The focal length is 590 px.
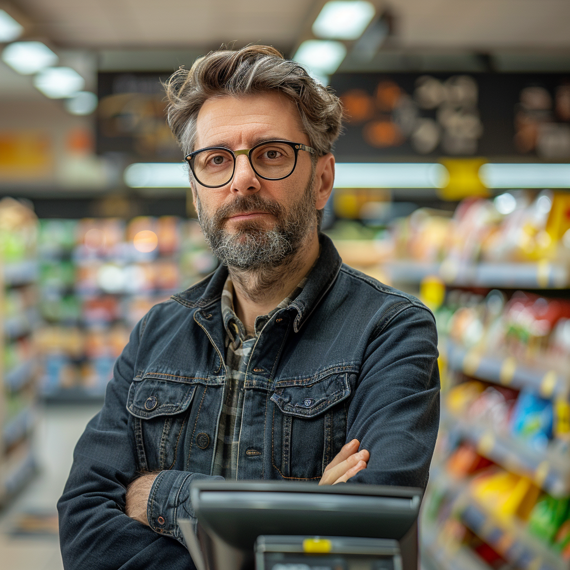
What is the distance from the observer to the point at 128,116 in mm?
4730

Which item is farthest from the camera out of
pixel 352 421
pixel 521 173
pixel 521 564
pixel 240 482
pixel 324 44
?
pixel 521 173

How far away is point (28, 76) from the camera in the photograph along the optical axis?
6.75m

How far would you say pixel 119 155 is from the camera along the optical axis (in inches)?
187

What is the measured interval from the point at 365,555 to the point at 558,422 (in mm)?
2258

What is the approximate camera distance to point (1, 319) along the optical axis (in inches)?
193

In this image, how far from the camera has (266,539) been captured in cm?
72

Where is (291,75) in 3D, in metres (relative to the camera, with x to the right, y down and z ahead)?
(0.02, -0.51, 1.46)

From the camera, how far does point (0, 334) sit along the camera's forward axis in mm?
4930

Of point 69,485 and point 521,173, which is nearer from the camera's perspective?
point 69,485

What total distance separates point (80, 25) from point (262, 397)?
462 cm

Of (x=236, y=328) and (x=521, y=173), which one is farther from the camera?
(x=521, y=173)

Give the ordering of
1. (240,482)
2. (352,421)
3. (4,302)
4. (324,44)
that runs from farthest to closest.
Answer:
(4,302)
(324,44)
(352,421)
(240,482)

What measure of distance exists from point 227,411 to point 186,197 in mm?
8253

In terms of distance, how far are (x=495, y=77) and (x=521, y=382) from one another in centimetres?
289

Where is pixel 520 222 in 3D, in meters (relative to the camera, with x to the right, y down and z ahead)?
(1.21, -0.32, 3.04)

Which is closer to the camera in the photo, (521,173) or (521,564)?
(521,564)

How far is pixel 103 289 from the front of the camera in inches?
361

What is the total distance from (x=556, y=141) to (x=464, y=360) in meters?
2.44

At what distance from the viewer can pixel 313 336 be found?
1465 millimetres

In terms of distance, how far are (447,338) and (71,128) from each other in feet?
23.5

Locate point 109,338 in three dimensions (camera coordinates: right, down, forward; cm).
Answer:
(-274, 83, 922)

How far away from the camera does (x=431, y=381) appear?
137 centimetres
